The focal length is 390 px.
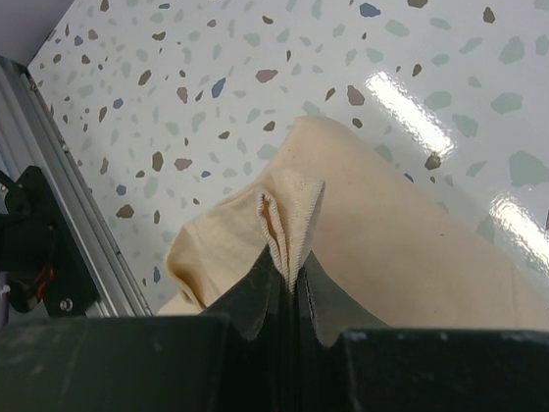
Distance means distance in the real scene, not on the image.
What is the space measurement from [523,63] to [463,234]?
125mm

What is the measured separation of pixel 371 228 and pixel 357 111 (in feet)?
0.32

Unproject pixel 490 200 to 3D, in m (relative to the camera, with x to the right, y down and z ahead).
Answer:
(0.148, -0.004, 0.256)

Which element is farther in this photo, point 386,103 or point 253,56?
point 253,56

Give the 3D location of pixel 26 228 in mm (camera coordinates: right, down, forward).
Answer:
(-264, 24, 421)

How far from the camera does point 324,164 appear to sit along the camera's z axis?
0.29 metres

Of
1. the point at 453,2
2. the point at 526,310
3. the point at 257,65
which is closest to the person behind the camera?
the point at 526,310

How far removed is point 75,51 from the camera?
0.49 m

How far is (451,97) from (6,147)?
552mm

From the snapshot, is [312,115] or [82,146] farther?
[82,146]

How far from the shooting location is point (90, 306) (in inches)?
16.48

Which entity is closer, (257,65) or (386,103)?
(386,103)

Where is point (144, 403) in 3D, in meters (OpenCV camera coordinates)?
(-0.010, 0.015, 0.030)

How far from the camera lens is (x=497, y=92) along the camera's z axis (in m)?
0.26

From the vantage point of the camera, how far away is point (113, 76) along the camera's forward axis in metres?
0.45

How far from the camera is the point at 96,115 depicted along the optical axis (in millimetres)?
457

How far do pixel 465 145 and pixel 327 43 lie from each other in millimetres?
143

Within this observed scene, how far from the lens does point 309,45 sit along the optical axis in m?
0.33

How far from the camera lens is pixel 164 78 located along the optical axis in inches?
16.19

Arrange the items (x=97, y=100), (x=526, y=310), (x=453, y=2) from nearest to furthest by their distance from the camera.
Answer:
1. (x=526, y=310)
2. (x=453, y=2)
3. (x=97, y=100)

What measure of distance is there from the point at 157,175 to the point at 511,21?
33.5 centimetres

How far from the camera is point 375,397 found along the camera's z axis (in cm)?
3.0

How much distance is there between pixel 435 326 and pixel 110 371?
28 millimetres
